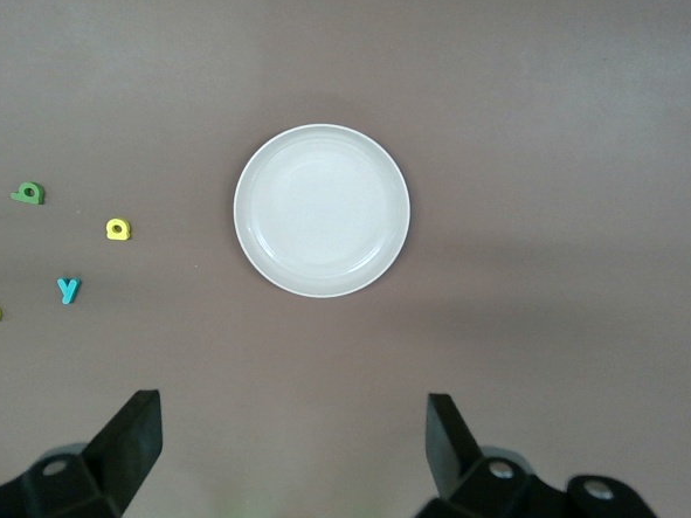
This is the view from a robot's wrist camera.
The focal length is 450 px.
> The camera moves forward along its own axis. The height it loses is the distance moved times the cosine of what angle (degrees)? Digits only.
15
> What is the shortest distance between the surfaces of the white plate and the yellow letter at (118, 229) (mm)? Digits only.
130
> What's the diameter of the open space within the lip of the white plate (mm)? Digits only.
187
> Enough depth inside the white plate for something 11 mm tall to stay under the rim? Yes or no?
yes
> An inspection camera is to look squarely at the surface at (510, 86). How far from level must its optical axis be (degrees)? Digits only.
90
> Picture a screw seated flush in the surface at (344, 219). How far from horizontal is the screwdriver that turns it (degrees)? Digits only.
89
